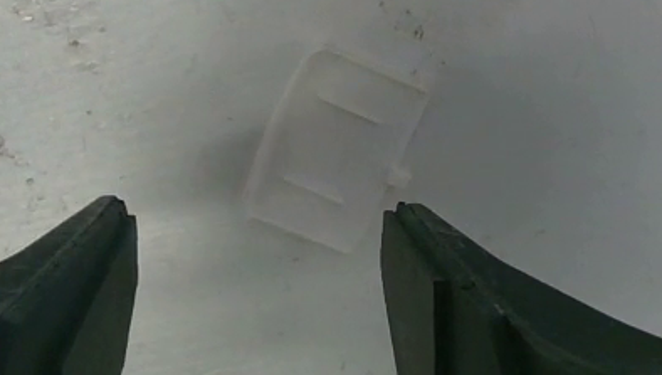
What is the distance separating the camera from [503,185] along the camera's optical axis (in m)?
0.200

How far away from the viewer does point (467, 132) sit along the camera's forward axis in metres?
0.194

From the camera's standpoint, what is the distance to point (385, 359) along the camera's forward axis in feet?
0.698

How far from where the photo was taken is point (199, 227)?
0.195m

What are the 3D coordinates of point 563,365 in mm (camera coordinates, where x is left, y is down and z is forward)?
(-21, 16, 69)

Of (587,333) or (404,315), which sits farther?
(404,315)

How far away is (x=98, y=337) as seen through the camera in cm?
11.5

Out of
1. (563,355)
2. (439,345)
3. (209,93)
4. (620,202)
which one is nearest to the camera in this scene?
(563,355)

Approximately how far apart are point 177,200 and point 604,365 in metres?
0.140

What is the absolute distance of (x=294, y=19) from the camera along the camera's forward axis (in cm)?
18.0

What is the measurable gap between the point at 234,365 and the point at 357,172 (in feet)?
0.215

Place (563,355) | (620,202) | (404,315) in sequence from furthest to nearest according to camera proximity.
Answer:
1. (620,202)
2. (404,315)
3. (563,355)

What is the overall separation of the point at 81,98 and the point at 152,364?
3.05 inches

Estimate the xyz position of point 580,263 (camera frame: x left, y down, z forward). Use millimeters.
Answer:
(-68, 20, 209)

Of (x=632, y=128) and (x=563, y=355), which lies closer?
(x=563, y=355)

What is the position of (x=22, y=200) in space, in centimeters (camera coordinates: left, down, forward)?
(8.2, 0.4, 18.8)

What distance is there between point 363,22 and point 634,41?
7.0 centimetres

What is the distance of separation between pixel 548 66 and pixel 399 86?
0.039 metres

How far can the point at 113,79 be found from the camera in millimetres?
181

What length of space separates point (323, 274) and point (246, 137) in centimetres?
4.4

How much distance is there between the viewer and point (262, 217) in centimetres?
19.6

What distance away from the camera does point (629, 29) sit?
190 millimetres
